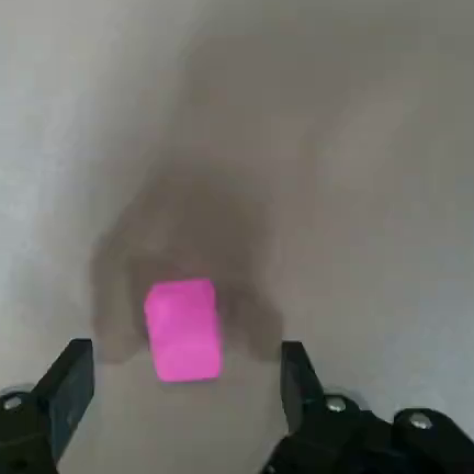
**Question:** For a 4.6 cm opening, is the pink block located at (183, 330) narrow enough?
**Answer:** Yep.

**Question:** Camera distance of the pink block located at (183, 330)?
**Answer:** About 0.142 m.

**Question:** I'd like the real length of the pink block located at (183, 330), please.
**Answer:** About 0.035 m.

